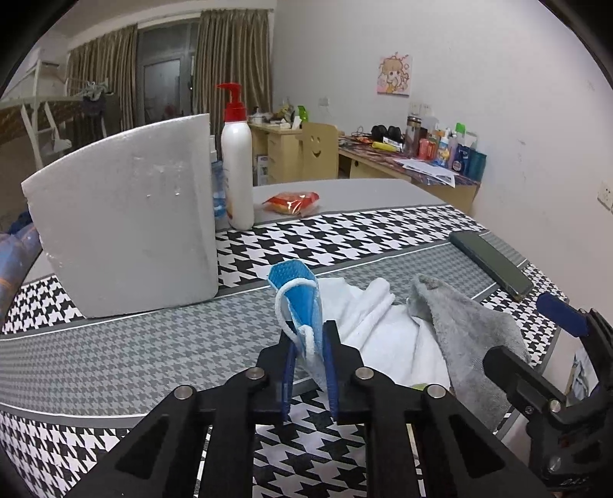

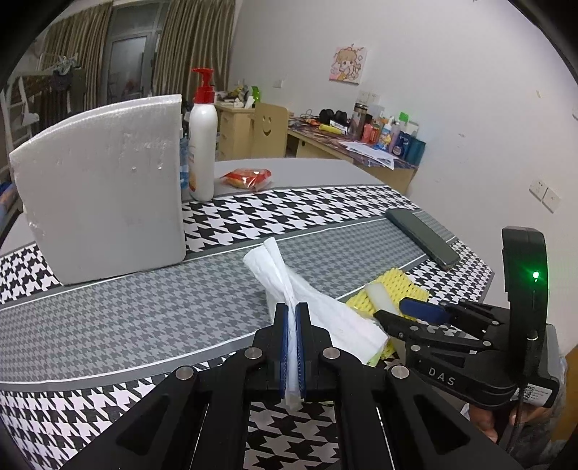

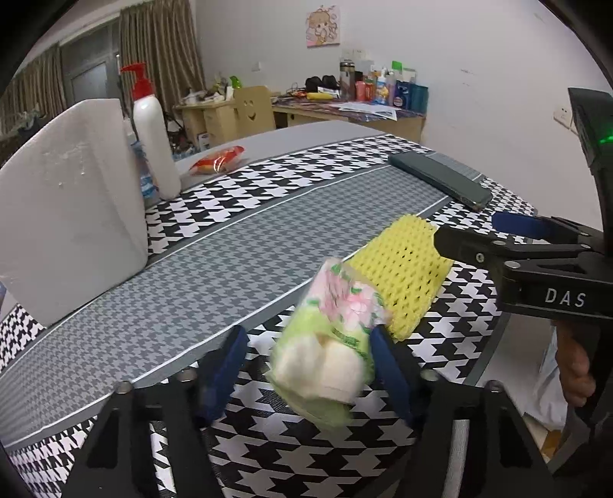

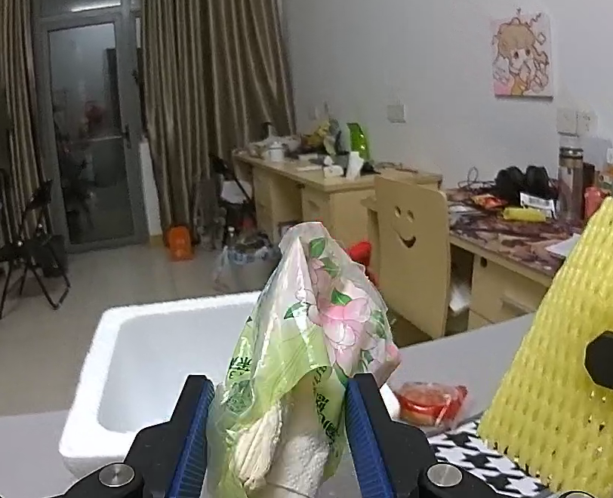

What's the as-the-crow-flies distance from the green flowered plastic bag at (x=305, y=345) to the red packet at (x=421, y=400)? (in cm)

about 38.3 cm

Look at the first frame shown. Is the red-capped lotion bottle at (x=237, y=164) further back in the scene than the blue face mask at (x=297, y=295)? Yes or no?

yes

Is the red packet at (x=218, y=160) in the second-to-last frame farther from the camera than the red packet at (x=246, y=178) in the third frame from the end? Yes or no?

no

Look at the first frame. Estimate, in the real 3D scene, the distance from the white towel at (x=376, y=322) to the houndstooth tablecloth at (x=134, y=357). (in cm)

about 20.1 cm

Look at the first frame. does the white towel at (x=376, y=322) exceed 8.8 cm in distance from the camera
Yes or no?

yes

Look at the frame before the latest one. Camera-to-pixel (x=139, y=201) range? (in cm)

about 21.8 cm

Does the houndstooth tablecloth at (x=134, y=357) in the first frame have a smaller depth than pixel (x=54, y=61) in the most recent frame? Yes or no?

yes

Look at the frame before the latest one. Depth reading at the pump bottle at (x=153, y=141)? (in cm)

about 20.6 cm

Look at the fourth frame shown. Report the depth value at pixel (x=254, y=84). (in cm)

about 365.1 cm

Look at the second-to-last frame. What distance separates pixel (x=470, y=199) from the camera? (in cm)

about 23.5 cm

